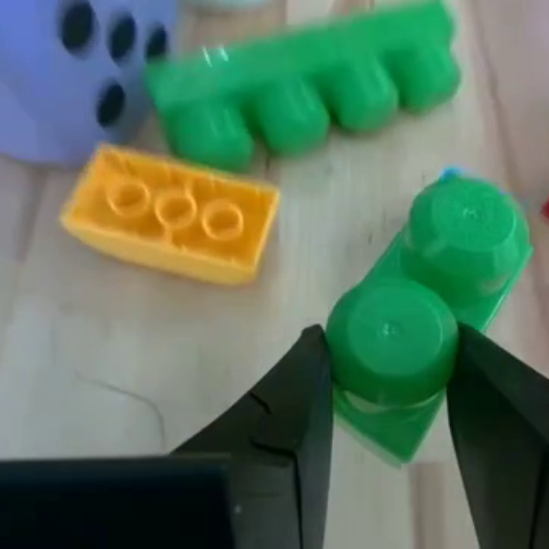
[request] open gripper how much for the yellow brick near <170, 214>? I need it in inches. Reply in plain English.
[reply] A grasp on the yellow brick near <170, 214> requires a jaw opening of about 1.4 inches.
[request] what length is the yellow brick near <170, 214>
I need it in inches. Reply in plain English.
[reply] At its longest, the yellow brick near <170, 214> measures roughly 2.6 inches.
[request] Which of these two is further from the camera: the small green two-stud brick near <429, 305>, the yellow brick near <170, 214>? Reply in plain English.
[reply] Measured from the camera, the farther of the small green two-stud brick near <429, 305> and the yellow brick near <170, 214> is the yellow brick.
